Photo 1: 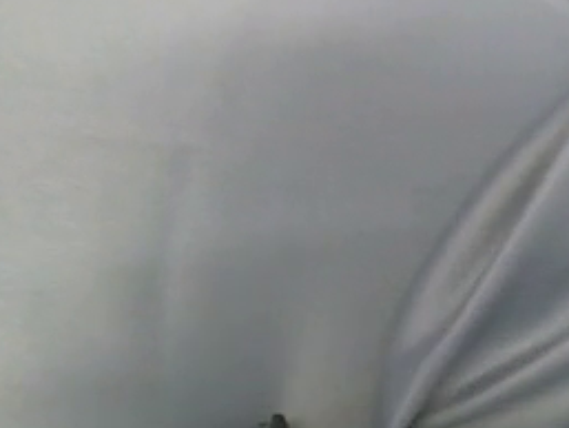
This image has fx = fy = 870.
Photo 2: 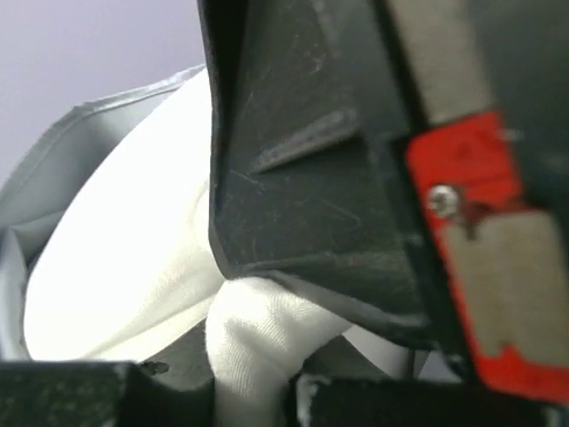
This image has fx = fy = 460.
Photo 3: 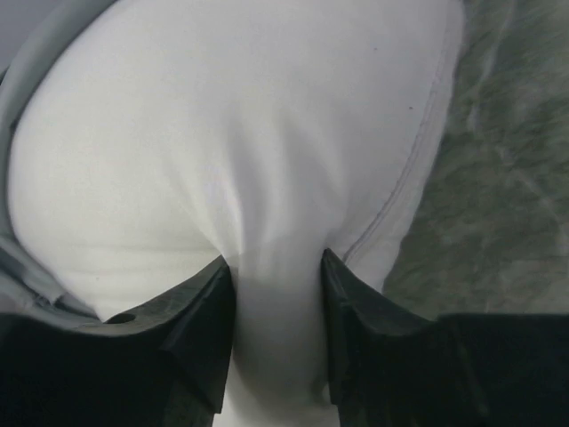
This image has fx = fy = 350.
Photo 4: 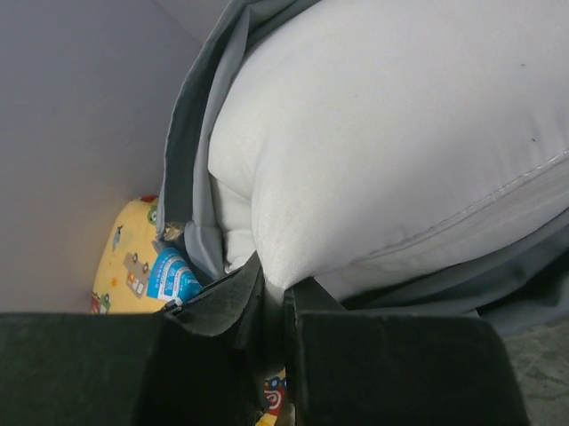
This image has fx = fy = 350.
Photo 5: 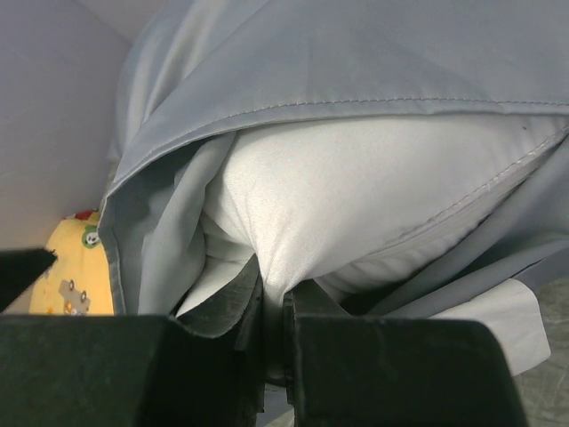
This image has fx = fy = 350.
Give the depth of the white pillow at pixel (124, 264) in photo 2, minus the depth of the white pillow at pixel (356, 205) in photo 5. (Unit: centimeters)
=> 4
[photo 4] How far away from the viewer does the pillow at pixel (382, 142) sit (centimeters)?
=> 12
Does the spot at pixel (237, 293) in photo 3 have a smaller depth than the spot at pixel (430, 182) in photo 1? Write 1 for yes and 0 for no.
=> 1
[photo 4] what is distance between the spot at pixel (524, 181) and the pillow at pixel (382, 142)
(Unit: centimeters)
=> 6
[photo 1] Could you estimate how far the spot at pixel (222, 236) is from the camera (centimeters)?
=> 18
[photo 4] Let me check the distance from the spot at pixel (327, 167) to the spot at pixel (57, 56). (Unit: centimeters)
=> 72
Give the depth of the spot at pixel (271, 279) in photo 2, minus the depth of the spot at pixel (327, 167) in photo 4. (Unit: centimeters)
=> -4
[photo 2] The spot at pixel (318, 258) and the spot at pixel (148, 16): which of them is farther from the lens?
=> spot at pixel (148, 16)
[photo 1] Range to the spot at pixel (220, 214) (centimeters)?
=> 19
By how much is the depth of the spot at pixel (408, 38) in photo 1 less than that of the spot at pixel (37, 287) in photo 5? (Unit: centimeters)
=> 43
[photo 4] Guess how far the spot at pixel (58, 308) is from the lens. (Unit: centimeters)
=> 68
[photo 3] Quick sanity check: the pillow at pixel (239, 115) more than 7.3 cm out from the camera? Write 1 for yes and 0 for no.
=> 1
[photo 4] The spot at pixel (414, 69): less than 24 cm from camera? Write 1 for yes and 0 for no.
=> 1
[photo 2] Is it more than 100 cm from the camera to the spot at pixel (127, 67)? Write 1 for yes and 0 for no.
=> 0
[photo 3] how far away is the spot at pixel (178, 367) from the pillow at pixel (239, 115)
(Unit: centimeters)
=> 12
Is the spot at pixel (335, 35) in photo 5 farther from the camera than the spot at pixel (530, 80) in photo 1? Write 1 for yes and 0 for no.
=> 0
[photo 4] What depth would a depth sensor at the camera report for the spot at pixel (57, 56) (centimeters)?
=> 63
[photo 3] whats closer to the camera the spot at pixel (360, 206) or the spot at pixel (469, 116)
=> spot at pixel (360, 206)
